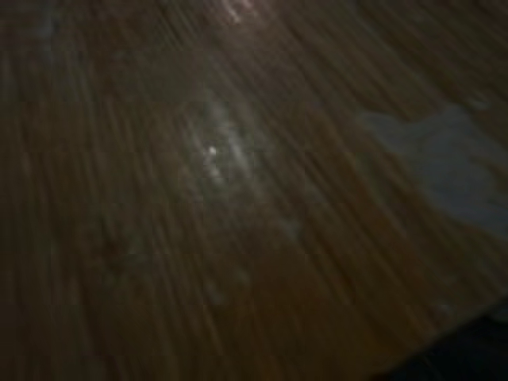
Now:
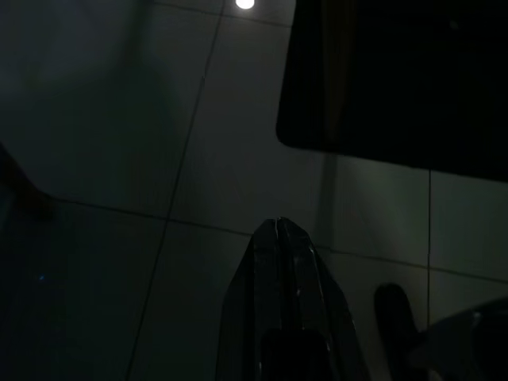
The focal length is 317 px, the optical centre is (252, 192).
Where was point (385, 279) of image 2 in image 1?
out of view
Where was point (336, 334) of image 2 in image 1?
on the gripper
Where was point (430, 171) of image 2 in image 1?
out of view
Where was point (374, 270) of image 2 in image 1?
out of view
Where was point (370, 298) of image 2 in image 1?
out of view
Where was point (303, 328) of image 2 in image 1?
on the gripper
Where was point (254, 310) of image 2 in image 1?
on the gripper
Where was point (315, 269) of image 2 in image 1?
on the gripper
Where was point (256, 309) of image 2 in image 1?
on the gripper
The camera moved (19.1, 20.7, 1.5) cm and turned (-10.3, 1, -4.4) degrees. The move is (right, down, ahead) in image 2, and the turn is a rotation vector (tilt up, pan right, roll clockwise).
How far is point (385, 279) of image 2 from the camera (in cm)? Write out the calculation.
Match in image 1: out of view, so can't triangulate
Depth: about 70.9 cm
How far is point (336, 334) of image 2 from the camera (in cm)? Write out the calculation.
Match in image 1: it moves with the camera, so can't triangulate
Depth: about 6.6 cm
